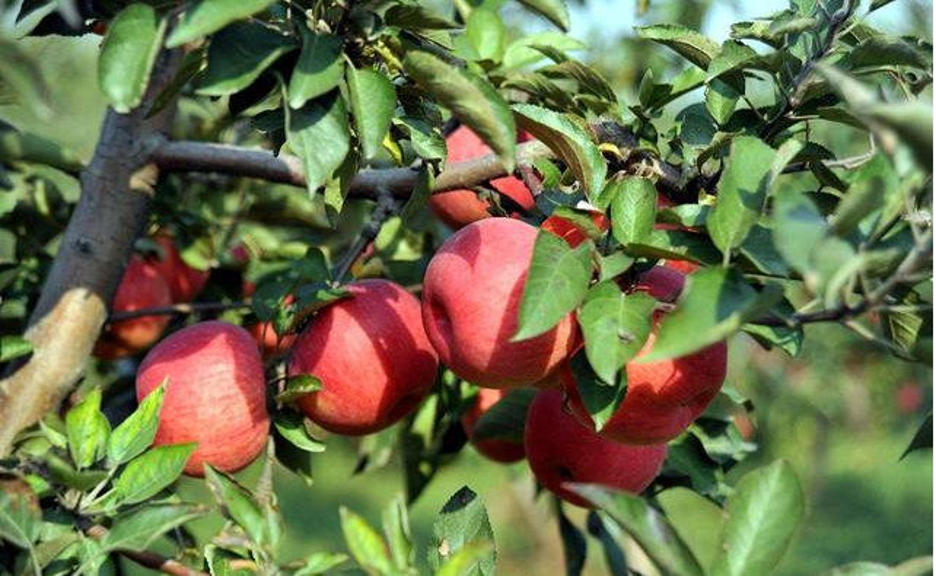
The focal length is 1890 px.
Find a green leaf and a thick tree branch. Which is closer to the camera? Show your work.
Green leaf: at (710, 312), depth ≈ 78.1 cm
Thick tree branch: at (387, 175), depth ≈ 108.8 cm
Compare the depths: 78.1 < 108.8
Answer: green leaf
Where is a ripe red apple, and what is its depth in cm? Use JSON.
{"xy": [659, 379], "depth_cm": 92.0}
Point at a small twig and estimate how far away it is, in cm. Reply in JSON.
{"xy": [178, 309], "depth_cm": 120.4}
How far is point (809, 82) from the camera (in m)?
0.945
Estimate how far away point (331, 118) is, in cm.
86.7
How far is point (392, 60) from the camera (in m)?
0.912
